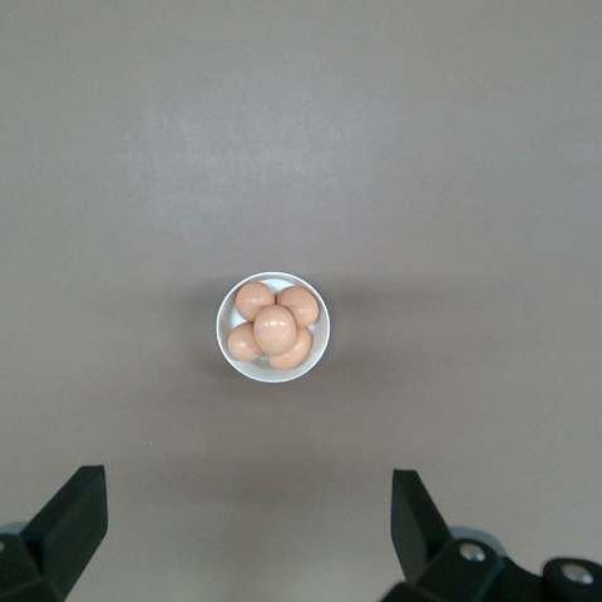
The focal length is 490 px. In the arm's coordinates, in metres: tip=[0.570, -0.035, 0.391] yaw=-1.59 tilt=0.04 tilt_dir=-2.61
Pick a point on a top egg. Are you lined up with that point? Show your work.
Top egg: at (275, 329)
Spot straight below the gripper: (264, 312)
Gap right in the picture ≈ 0.010 m
Gap up in the picture ≈ -0.016 m
Picture right, in the arm's axes = (cos(yaw), sin(yaw)) = (cos(-1.59), sin(-1.59)) = (-0.019, -1.000)
Picture up, in the arm's axes = (-sin(yaw), cos(yaw)) = (1.000, -0.019)
Move = gap right × picture right + gap up × picture up = 0.010 × (-0.019, -1.000) + (-0.016) × (1.000, -0.019) = (-0.016, -0.010) m
New position = tip + move = (0.570, -0.035) + (-0.016, -0.010) = (0.554, -0.045) m
Length of the move = √((-0.016)² + (-0.010)²) = 0.019 m
Lined up (within 0.02 m)? 0.019 < 0.02, so yes
